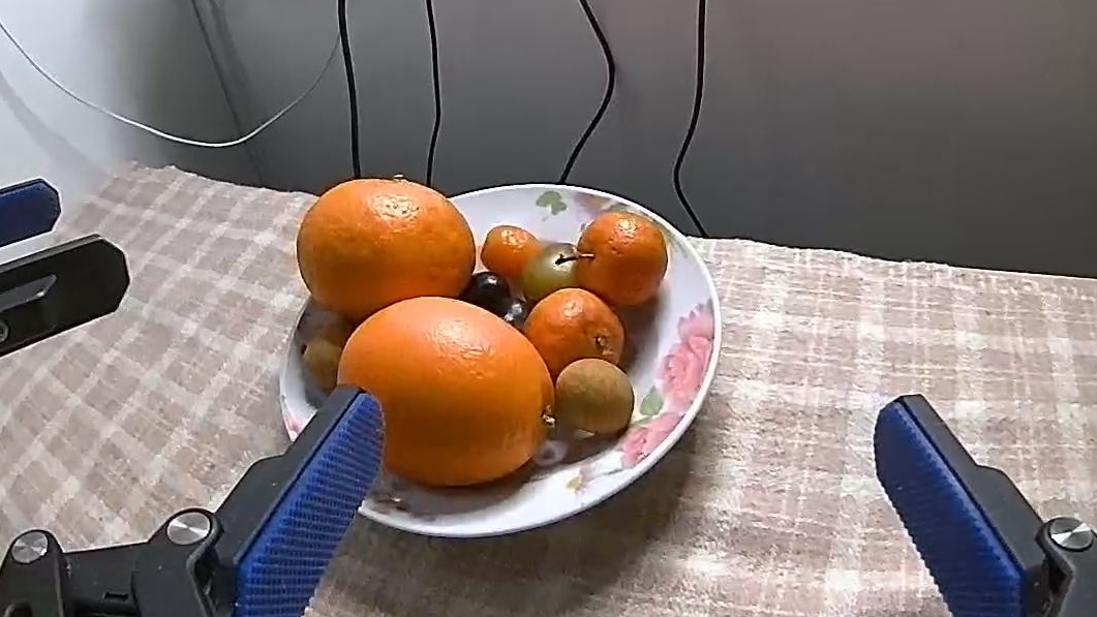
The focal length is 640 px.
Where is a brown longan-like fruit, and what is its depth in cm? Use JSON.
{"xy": [595, 394], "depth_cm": 20.5}
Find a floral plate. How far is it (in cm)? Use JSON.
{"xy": [680, 383], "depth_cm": 21.7}
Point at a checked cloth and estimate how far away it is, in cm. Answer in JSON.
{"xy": [826, 602], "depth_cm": 17.1}
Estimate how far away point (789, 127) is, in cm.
41.3
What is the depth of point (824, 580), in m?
0.178
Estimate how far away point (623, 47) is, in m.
0.414
